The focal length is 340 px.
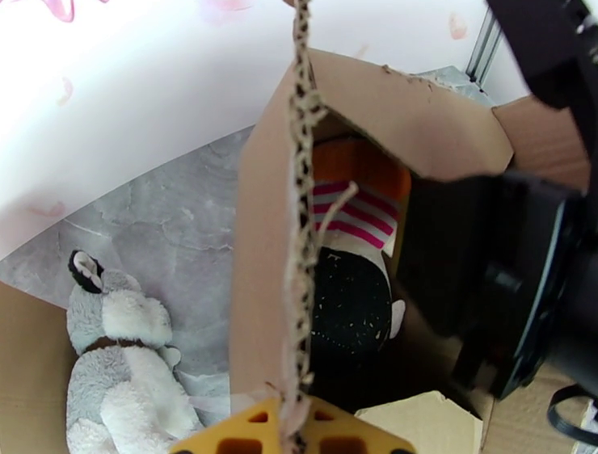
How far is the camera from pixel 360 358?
0.650 feet

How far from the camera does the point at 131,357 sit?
26.4cm

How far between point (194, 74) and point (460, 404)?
41.6 centimetres

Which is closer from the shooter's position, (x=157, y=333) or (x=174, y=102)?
(x=157, y=333)

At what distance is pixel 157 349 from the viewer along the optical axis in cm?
33.2

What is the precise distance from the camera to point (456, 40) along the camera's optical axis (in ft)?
1.597

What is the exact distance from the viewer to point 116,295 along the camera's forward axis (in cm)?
28.9

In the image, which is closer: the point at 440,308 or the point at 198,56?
the point at 440,308

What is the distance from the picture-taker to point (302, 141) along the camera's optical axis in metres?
0.064

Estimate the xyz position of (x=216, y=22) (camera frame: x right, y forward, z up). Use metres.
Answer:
(-0.089, 0.314, 0.226)

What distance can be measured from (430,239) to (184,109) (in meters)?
0.373

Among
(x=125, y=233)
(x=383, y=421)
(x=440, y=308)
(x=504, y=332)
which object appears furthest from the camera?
(x=125, y=233)

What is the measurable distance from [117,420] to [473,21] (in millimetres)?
741

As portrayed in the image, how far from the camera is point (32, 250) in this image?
1.328 ft

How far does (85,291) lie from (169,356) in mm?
120

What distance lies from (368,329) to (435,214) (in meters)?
0.110

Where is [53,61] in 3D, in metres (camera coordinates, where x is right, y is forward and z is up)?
(-0.252, 0.243, 0.175)

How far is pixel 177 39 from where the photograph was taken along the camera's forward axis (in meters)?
0.309

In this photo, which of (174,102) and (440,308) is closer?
(440,308)

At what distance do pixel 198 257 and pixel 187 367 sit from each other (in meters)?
0.131

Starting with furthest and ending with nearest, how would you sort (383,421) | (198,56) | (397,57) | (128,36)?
(397,57) > (198,56) > (128,36) > (383,421)

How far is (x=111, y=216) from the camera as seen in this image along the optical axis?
0.423m

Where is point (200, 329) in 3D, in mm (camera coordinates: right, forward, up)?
(-110, 357, -113)
